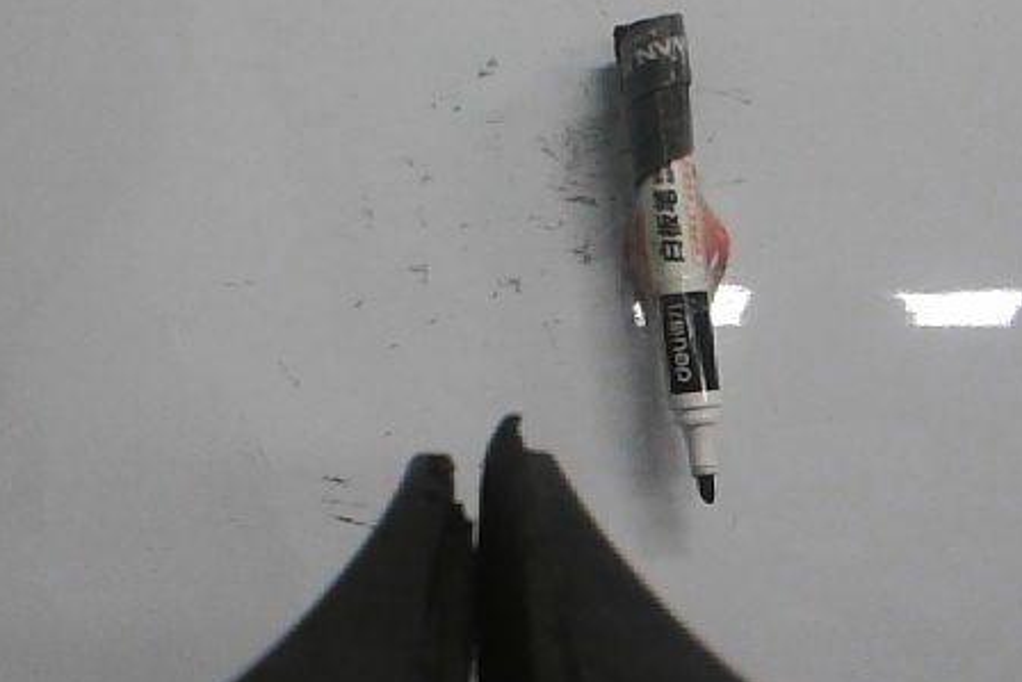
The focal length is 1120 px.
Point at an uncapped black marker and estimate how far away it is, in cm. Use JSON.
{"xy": [671, 263], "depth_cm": 31.8}
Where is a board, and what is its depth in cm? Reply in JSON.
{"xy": [53, 126], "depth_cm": 38.1}
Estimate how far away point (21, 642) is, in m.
0.36
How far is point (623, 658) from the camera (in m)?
0.08
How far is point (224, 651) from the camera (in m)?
0.35
